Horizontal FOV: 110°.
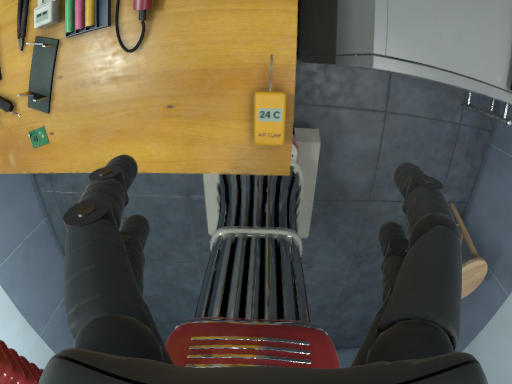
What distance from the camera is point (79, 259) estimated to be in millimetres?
54

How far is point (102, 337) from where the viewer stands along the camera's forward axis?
3.7 centimetres

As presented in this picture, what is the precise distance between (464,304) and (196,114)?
5.900 feet

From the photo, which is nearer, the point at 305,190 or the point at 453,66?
the point at 453,66

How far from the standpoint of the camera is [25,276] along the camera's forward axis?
46.27 inches

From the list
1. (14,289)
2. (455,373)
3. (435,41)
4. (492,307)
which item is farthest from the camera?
(14,289)

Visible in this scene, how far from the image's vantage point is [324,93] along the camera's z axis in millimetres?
1054

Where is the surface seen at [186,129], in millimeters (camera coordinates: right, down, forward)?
(-115, -104, 422)

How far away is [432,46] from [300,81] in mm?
814

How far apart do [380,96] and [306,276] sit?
1.100 m

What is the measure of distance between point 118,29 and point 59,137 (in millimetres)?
251

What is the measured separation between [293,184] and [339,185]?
434 mm

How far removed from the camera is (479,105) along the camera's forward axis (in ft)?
3.282

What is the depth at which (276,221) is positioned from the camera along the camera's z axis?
2.609 ft

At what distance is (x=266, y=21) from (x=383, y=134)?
0.976 meters

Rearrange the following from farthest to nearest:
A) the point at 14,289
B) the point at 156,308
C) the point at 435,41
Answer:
the point at 156,308, the point at 14,289, the point at 435,41

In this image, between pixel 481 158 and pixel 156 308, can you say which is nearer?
pixel 481 158

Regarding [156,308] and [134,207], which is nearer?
[134,207]

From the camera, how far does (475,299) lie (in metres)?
1.102

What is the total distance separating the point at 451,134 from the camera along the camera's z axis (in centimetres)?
109.2

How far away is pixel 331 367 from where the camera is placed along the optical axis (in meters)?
0.372

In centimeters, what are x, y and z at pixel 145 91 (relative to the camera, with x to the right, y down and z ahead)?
(-18.2, -16.6, 39.2)

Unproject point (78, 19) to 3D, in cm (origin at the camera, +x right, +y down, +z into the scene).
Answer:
(-29.7, -28.9, 30.8)
